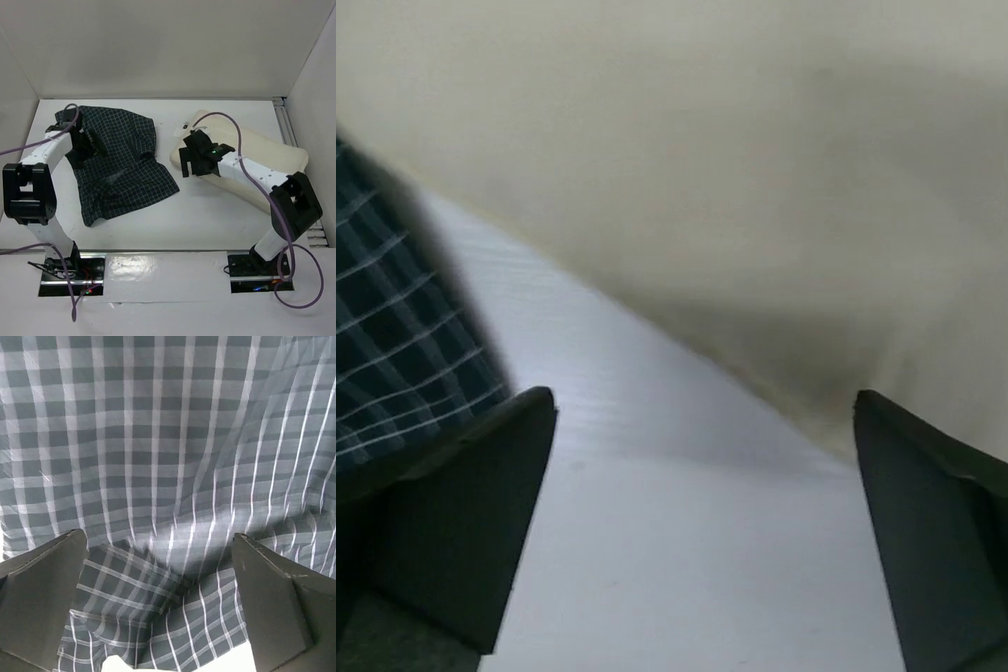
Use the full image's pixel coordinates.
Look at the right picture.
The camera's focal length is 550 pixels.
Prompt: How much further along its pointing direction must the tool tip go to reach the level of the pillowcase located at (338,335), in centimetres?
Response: 5 centimetres

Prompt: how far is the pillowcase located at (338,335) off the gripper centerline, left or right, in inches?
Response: Left by 5 inches

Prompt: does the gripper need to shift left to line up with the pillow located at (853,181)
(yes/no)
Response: No

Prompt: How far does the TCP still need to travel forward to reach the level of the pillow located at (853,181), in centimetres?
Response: 9 centimetres

